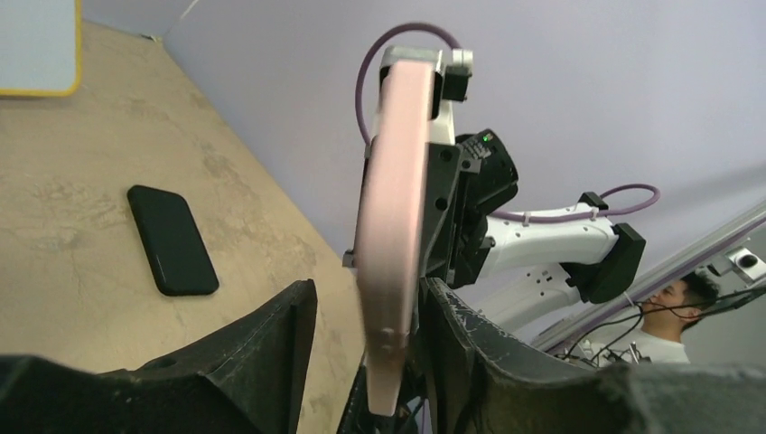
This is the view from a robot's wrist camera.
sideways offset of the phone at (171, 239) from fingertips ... left: 24.6 cm
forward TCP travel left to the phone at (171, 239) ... 20.6 cm
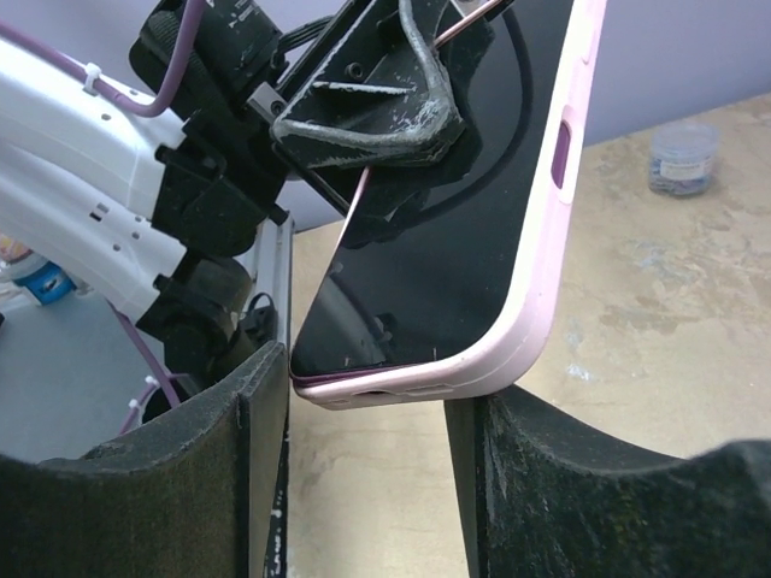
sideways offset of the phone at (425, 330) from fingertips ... right: 1.2 cm
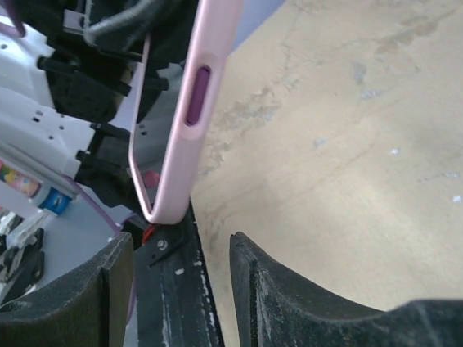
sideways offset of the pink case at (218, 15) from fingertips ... right: 1.0 cm
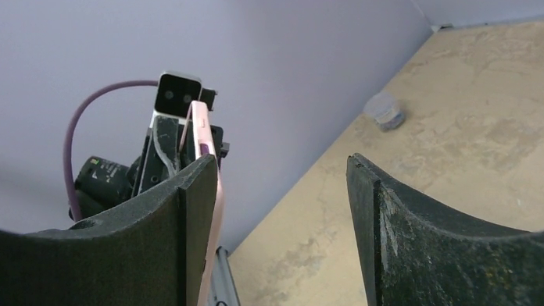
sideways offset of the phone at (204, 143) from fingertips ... left: 4.7 cm
